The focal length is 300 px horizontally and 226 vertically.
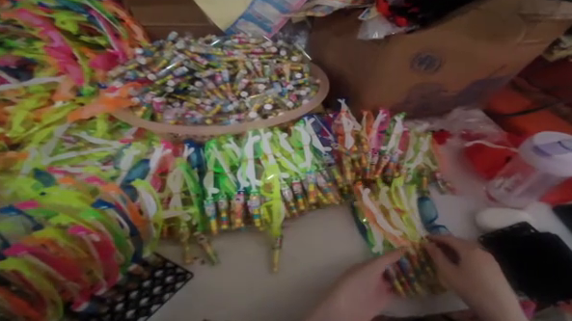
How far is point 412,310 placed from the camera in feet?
1.18

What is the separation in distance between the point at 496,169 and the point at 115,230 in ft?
1.75

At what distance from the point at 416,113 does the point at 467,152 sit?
14.6 cm

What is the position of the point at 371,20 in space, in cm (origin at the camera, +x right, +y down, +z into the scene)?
(15.2, -32.7, 50.0)

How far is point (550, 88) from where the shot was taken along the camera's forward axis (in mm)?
764

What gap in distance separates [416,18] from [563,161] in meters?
0.36

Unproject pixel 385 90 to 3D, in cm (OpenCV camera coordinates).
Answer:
(18.3, -16.8, 52.2)

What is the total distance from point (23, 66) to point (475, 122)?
89.2 centimetres

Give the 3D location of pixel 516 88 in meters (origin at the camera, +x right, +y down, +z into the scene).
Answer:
(0.623, -0.259, 0.719)

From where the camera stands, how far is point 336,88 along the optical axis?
2.135ft

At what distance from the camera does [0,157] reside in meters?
0.59

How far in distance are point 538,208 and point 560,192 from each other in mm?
70

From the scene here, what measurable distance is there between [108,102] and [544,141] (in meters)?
0.63

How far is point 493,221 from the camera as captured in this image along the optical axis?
1.424ft

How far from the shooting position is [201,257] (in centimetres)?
43.6

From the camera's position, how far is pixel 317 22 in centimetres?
65.3

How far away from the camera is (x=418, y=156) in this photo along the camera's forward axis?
537 millimetres

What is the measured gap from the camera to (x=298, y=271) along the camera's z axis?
426 mm
